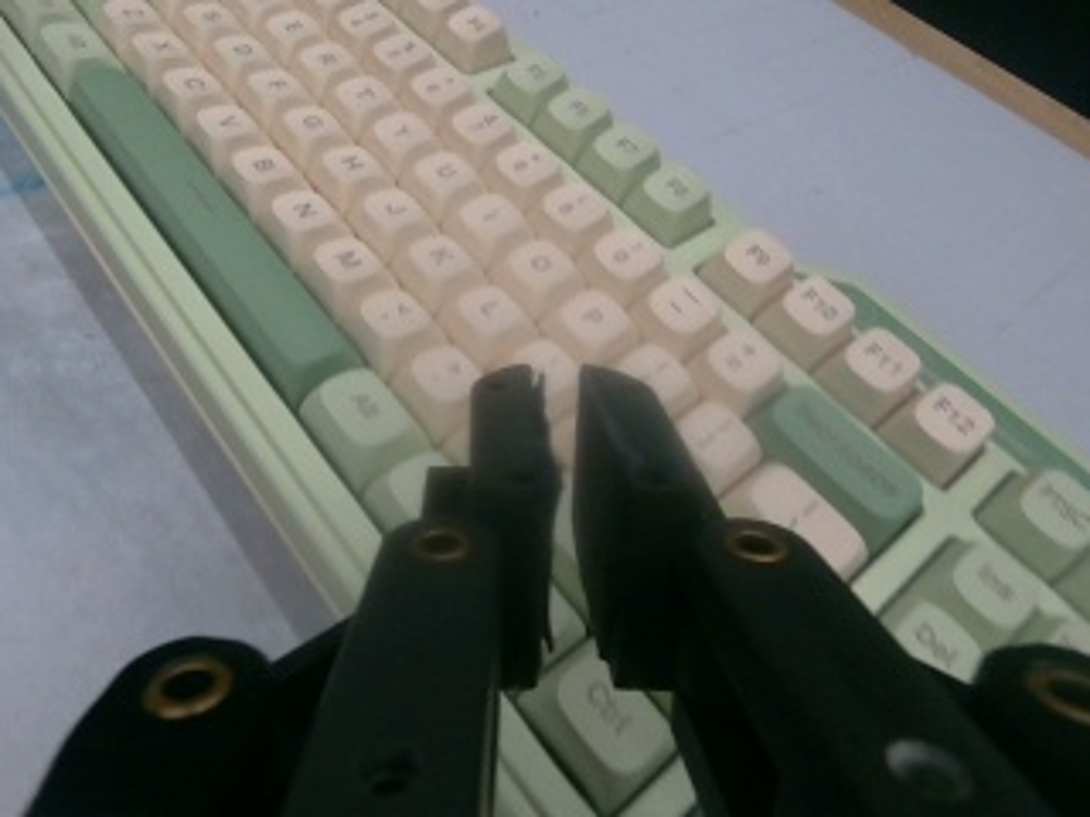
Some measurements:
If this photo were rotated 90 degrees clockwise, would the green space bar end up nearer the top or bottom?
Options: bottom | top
top
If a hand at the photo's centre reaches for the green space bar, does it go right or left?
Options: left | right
left
